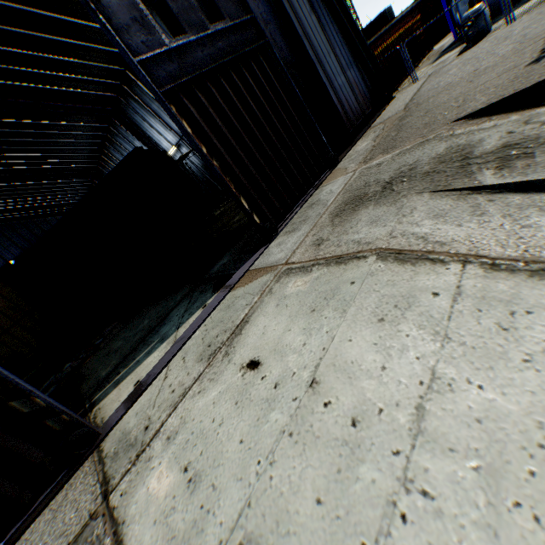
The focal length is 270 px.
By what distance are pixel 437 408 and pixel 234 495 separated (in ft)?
6.54

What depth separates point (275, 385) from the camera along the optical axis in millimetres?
3273

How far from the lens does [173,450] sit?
3510mm

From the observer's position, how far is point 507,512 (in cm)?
181

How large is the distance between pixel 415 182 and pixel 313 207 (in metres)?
3.05

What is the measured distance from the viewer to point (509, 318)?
2.70m

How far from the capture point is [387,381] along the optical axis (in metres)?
2.69

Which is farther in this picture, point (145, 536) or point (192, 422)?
point (192, 422)

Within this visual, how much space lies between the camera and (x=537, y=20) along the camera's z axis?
827 cm

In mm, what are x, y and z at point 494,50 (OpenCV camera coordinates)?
(7085, -7085, 8703)

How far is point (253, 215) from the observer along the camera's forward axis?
24.8 feet

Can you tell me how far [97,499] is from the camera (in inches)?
145

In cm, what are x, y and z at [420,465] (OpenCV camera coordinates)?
(116, 152, 214)

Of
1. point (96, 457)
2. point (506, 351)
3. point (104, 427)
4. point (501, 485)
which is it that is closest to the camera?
point (501, 485)

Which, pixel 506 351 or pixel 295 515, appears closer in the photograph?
pixel 295 515

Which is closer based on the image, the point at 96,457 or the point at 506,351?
the point at 506,351

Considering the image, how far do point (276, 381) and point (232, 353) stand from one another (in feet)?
4.22

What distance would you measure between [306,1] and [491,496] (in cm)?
1427

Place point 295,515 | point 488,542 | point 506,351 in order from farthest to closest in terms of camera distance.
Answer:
point 506,351 > point 295,515 > point 488,542

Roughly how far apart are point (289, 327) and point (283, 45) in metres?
9.83

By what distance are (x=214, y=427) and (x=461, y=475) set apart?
2546 millimetres

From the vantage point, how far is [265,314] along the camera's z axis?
4.74m

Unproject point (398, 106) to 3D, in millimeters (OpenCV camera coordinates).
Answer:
(5119, -6705, 11031)
